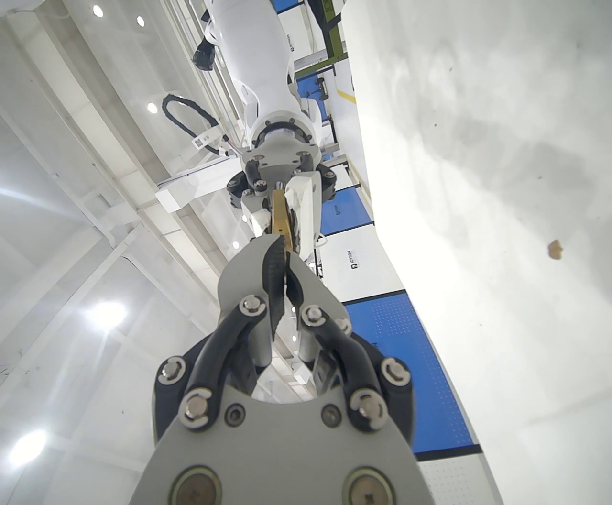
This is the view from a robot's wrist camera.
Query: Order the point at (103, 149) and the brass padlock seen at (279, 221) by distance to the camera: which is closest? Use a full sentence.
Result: Of the point at (103, 149) and the brass padlock seen at (279, 221), the lower depth value goes to the brass padlock seen at (279, 221).
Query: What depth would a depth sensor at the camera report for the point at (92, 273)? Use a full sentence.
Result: The distance from the camera to the point at (92, 273) is 2.60 metres.
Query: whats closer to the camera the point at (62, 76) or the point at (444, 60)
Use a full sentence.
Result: In this photo, of the point at (62, 76) and the point at (444, 60), the one closer to the camera is the point at (444, 60).
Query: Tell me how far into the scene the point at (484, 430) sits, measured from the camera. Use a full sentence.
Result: The picture puts the point at (484, 430) at a depth of 0.28 metres.
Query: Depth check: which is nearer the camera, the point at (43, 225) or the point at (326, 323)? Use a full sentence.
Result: The point at (43, 225) and the point at (326, 323) differ in depth, and the closer of them is the point at (326, 323).
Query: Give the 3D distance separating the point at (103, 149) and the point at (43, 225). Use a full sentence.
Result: The direct distance between the point at (103, 149) and the point at (43, 225) works out to 1.44 metres.
